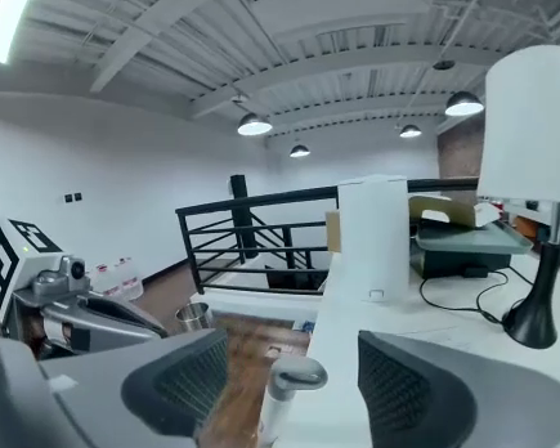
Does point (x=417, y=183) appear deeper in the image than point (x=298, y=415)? yes
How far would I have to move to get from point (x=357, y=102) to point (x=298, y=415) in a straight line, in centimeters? They're about 517.6 cm apart.
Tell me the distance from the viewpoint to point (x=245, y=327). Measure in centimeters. 141.7 cm, roughly.
